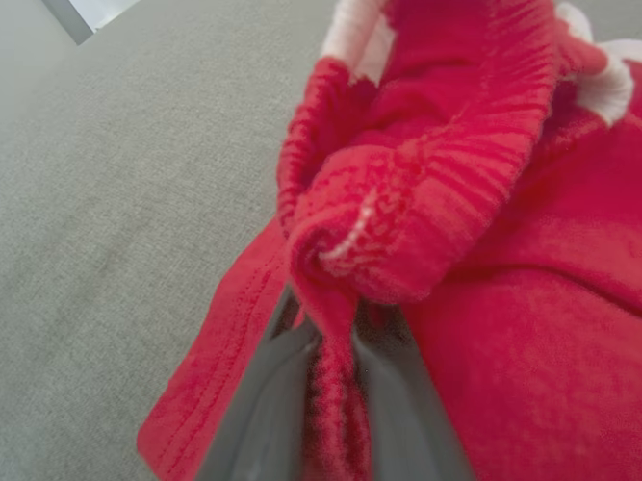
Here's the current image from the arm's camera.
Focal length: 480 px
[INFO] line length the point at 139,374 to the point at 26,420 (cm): 4.3
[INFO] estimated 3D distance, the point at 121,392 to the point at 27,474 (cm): 3.7
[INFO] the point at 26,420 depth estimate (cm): 16.5
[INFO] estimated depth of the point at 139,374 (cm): 16.2
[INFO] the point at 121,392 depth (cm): 15.9
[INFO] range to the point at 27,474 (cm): 15.4
